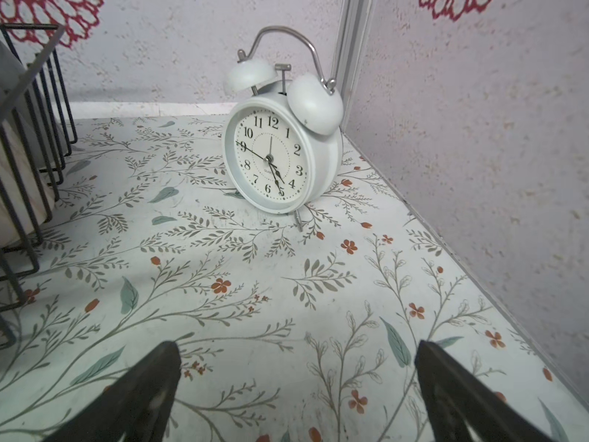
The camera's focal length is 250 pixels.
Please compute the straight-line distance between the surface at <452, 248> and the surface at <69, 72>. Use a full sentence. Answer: The vector from the surface at <452, 248> to the surface at <69, 72> has a length of 61.0 centimeters.
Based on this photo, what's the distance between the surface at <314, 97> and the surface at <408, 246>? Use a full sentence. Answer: The estimated distance from the surface at <408, 246> to the surface at <314, 97> is 17.2 centimeters.
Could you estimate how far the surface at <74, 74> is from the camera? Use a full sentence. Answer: The scene depth at the surface at <74, 74> is 38.2 centimeters.
